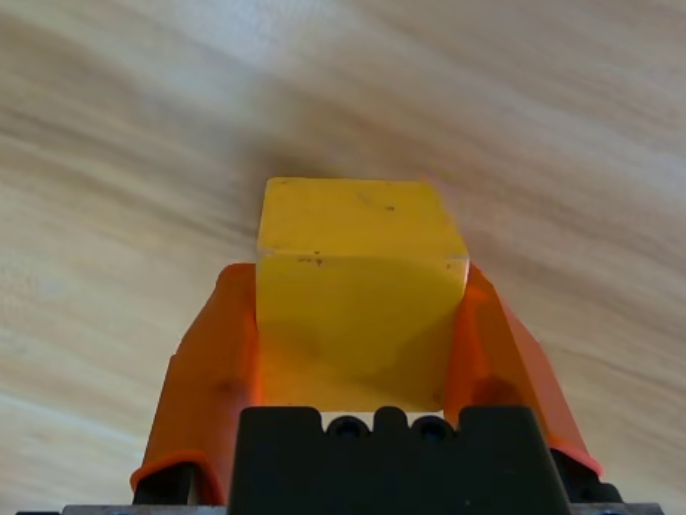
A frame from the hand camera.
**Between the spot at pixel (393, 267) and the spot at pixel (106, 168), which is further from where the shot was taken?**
The spot at pixel (106, 168)

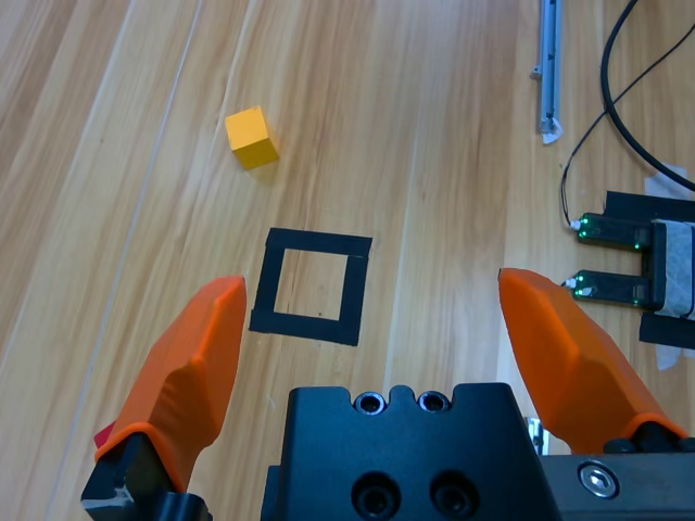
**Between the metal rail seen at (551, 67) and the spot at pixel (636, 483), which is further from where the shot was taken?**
The metal rail seen at (551, 67)

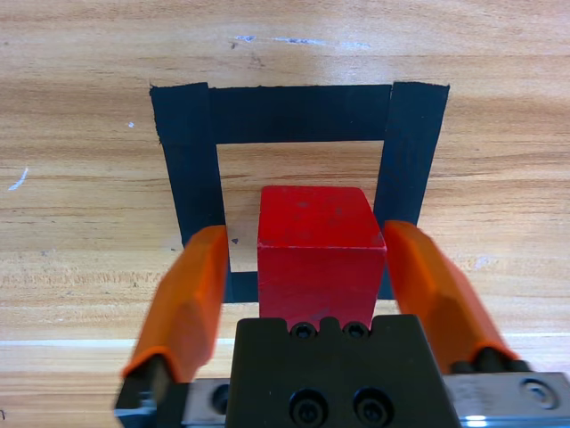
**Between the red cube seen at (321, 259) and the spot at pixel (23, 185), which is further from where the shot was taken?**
The spot at pixel (23, 185)

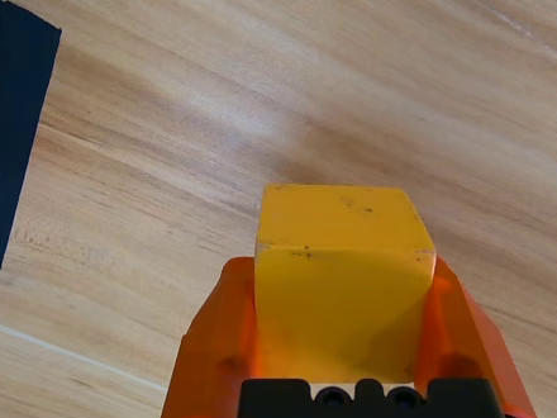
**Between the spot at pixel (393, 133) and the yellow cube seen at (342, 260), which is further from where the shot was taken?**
The spot at pixel (393, 133)

